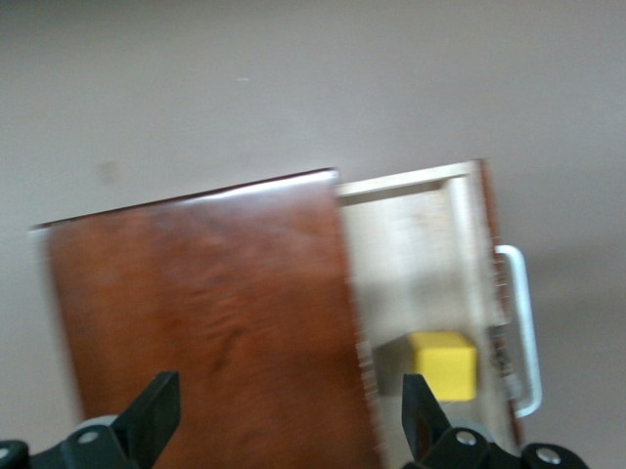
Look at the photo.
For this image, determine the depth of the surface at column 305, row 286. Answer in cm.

~30.2 centimetres

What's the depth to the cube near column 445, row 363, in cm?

~33.9 centimetres

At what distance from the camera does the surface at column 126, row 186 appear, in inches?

~20.8 inches

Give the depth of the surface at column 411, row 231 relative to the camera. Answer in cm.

~38.3 centimetres

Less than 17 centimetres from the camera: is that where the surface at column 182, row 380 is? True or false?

false

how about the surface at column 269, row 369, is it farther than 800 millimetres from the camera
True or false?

false

